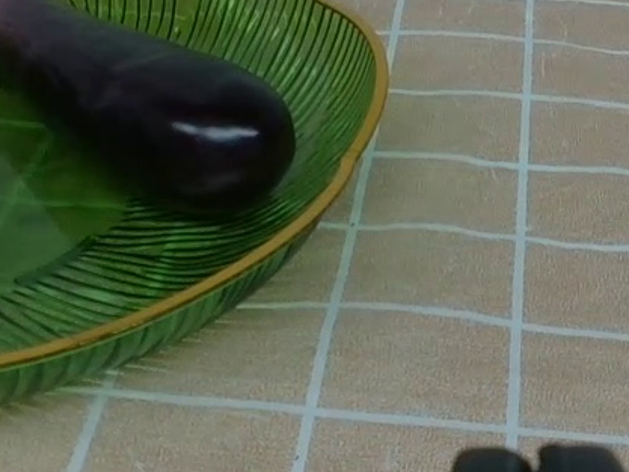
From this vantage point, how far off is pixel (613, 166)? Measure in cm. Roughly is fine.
43 centimeters
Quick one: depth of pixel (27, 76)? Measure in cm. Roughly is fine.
42 centimeters
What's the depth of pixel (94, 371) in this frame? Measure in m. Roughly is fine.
0.33 meters
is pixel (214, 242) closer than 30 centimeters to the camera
No
